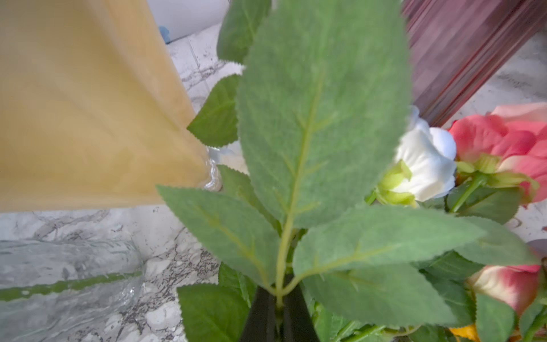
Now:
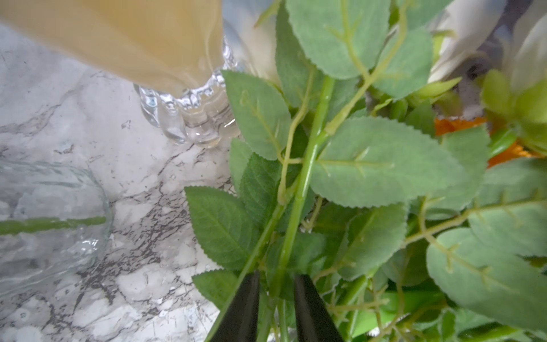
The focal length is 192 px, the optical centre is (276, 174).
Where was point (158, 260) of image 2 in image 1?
[173, 298]
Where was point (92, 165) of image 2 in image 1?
[133, 237]
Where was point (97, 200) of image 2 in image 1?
[136, 260]
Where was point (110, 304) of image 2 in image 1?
[140, 334]
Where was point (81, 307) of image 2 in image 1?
[121, 338]
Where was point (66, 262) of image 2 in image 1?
[113, 305]
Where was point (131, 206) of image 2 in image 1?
[157, 262]
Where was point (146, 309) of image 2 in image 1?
[164, 336]
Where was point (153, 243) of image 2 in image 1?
[170, 287]
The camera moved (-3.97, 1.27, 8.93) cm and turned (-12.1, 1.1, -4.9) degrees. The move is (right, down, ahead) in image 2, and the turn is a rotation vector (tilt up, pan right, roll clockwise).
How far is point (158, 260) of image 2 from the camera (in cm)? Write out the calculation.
Same point in image 1: (173, 298)
Lens distortion: small, but non-square pixels can throw off triangulation
Estimated depth ≈ 13.7 cm
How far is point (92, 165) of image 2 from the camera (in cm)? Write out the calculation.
Same point in image 1: (133, 237)
Lens distortion: small
Without the rotation = (133, 237) rotated by (12.1, -1.1, 4.9) degrees = (130, 183)
Disparity in x = 130 − 92 = 38 px
Pixels from centre = 130 − 276 = -146 px
Depth = (focal length × move right − pixels from centre × move ahead) / disparity = (192 × (-3.97) − (-146) × 8.93) / 38 = (-762.24 − (-1303.78)) / 38 = 541.54 / 38 = 14.3 cm
